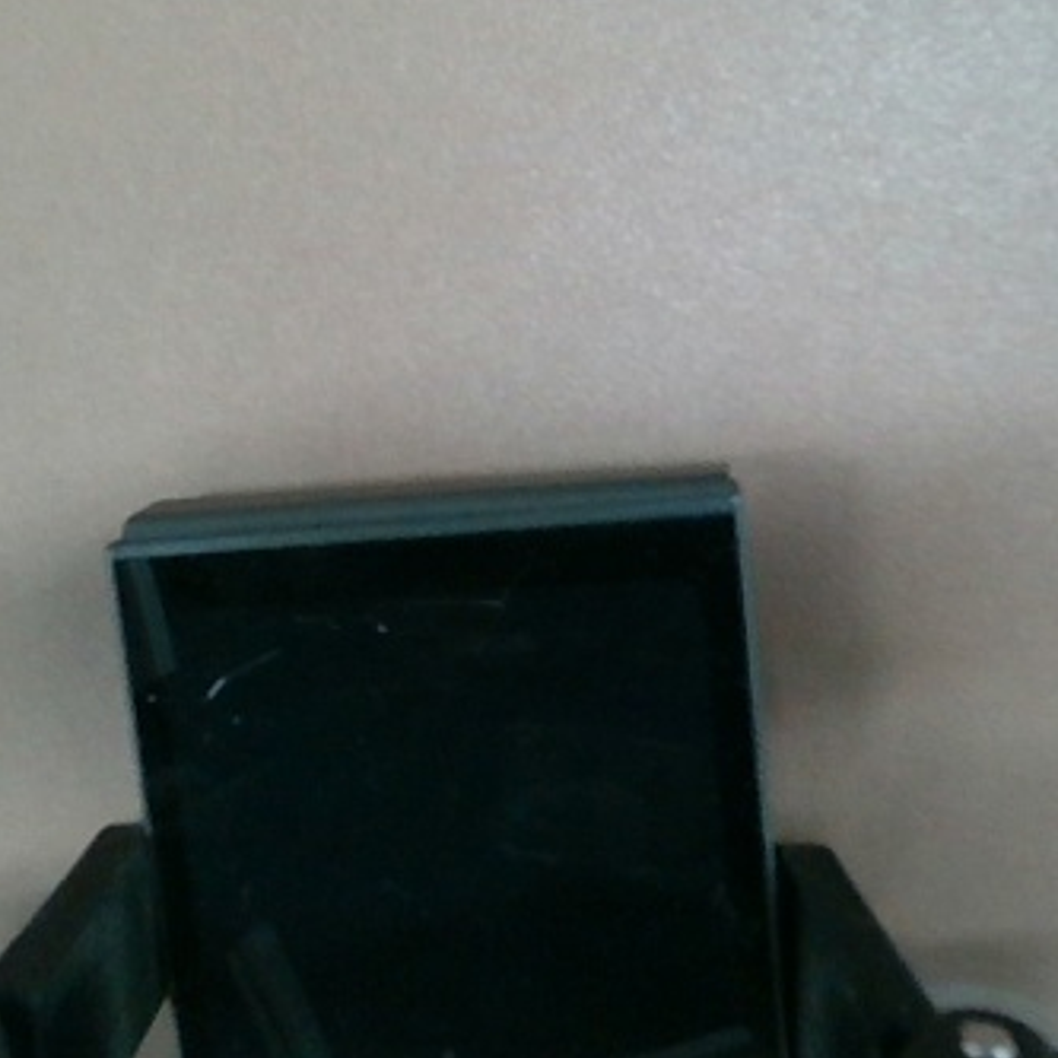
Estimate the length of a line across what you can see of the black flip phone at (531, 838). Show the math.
Physical size ≈ 6.7 cm
Endpoints: (159, 862), (765, 823)
Apparent size = √((765 − 159)² + (862 − 823)²) = 607 px
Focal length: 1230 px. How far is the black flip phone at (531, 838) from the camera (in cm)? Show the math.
Distance = focal length × physical size / apparent size = 1230 × 6.7 / 607 = 13.6 cm
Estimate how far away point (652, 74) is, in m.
0.144
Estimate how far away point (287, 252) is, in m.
0.152
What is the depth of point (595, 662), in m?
0.131
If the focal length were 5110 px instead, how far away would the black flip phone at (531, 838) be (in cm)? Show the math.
Distance = focal length × physical size / apparent size = 5110 × 6.7 / 607 = 56.4 cm
